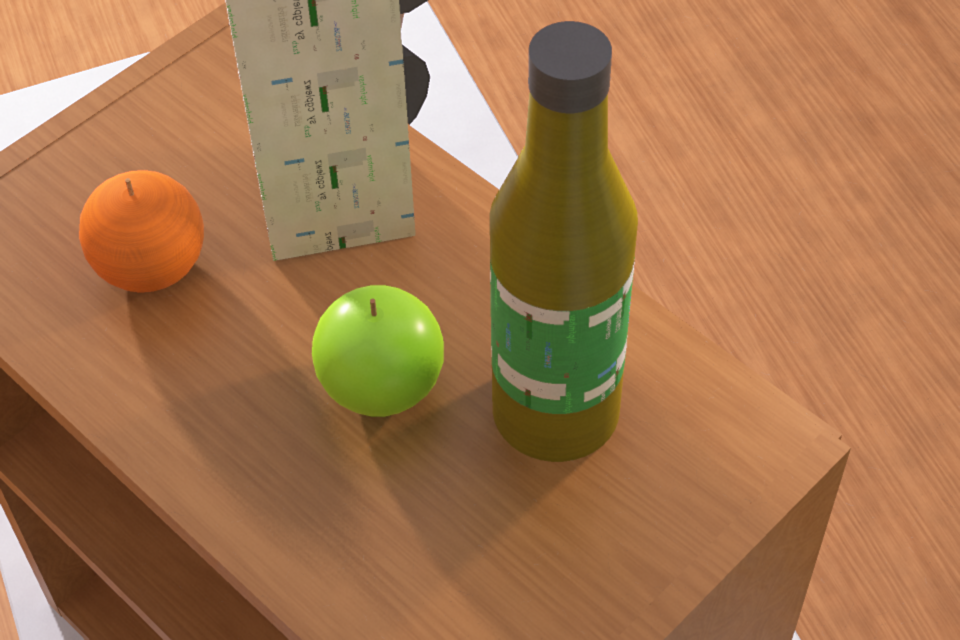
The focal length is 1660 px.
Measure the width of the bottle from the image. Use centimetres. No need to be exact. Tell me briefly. About 6 cm.
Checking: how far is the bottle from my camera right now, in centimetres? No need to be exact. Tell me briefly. The bottle sits about 65 cm away.
